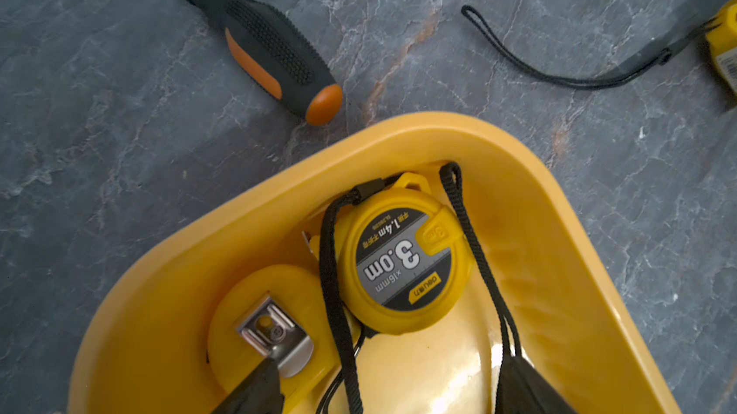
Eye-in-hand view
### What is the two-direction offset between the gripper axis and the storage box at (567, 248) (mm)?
63 mm to the right; 30 mm up

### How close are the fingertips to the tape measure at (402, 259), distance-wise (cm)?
roughly 4 cm

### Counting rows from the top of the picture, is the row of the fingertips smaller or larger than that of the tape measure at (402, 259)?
larger

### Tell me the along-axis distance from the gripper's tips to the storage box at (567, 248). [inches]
roughly 1 in

